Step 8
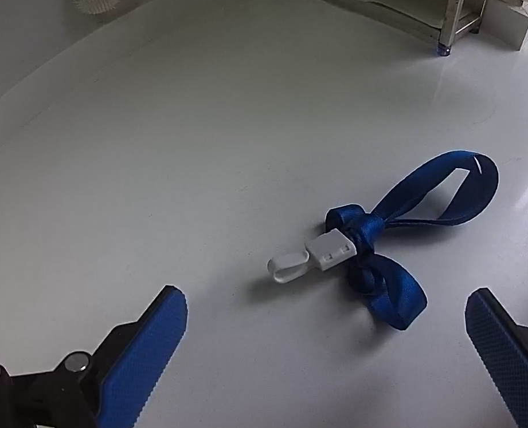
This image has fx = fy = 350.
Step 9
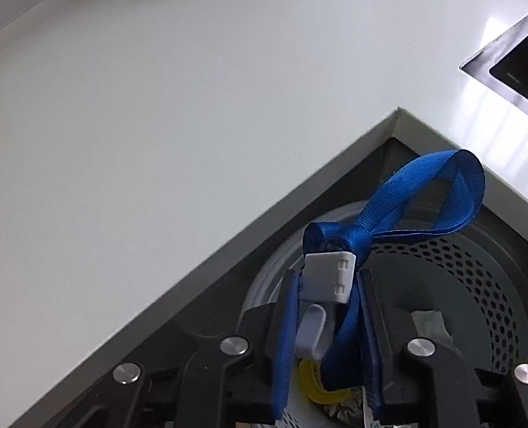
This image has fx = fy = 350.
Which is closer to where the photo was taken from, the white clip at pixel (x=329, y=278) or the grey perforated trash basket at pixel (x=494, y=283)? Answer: the white clip
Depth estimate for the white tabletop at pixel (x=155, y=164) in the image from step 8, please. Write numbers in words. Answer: eight inches
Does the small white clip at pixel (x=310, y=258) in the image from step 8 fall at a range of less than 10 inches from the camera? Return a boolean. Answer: true
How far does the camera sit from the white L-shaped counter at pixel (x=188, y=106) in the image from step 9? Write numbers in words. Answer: eleven inches
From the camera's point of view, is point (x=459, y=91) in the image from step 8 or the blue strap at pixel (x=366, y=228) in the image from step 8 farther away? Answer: point (x=459, y=91) in the image from step 8
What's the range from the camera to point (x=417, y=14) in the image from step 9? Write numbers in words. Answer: thirteen inches
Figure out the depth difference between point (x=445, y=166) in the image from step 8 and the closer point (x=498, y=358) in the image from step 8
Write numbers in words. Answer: three inches
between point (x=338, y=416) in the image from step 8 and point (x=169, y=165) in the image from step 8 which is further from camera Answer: point (x=169, y=165) in the image from step 8
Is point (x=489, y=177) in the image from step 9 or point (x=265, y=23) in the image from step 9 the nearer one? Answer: point (x=489, y=177) in the image from step 9
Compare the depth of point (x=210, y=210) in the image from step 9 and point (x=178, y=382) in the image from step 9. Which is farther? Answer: point (x=210, y=210) in the image from step 9
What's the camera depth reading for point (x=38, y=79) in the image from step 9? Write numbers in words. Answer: fifteen inches
